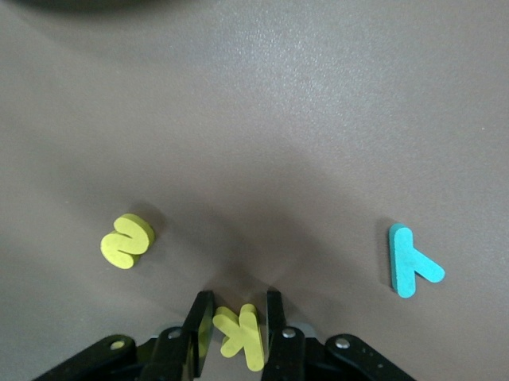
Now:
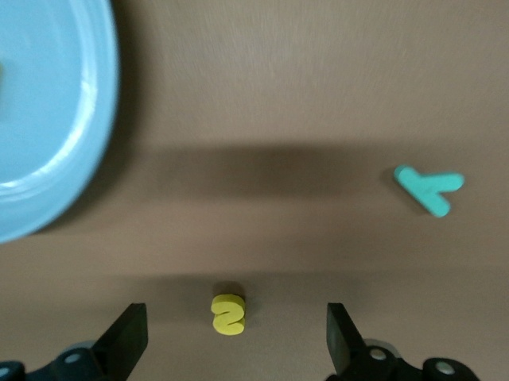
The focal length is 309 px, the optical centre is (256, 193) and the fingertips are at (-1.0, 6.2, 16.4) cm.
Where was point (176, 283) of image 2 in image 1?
[98, 173]
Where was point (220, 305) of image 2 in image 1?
[128, 224]
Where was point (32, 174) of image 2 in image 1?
out of view
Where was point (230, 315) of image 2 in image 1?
[129, 243]
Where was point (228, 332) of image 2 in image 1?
[111, 259]
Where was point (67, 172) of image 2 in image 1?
out of view
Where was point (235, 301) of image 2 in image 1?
[147, 232]
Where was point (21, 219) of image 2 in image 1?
out of view
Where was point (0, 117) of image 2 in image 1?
out of view
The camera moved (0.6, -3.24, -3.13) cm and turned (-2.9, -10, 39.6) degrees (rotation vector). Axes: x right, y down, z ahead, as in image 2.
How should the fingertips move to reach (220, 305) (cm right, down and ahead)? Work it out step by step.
Same point in image 1: (128, 224)
Lens distortion: small
With the camera's turn undone = (128, 224) rotated by (2.9, 10, -39.6) degrees = (225, 261)
Disparity in y = 261 - 305 = -44 px
Pixels from centre = 261 - 193 = 68 px
Depth = (focal length * move down - pixels from centre * move ahead) / disparity = (309 * (-3.24) - 68 * (-3.13)) / (-44) = (-1001.16 - (-212.84)) / (-44) = -788.32 / (-44) = 17.9 cm
Right of the camera = (x - centre x) * depth / focal length = (220 - 256) * 17.9 / 309 = -2.1 cm
Down from the camera = (y - centre y) * depth / focal length = (305 - 193) * 17.9 / 309 = 6.5 cm
From the fingertips = (right, down, depth) - fingertips = (-2.1, 6.5, 17.9) - (-1.0, 6.2, 16.4) = (-1.1, 0.3, 1.5) cm
Between the fingers? maybe
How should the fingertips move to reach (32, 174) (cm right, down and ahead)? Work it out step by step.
Same point in image 1: out of view, so can't triangulate
Estimated depth ≈ 16.5 cm
Right of the camera ≈ -12.1 cm
Down from the camera ≈ -1.1 cm
From the fingertips = (right, down, depth) - fingertips = (-12.1, -1.1, 16.5) - (-1.0, 6.2, 16.4) = (-11.1, -7.3, 0.1) cm
Between the fingers? no
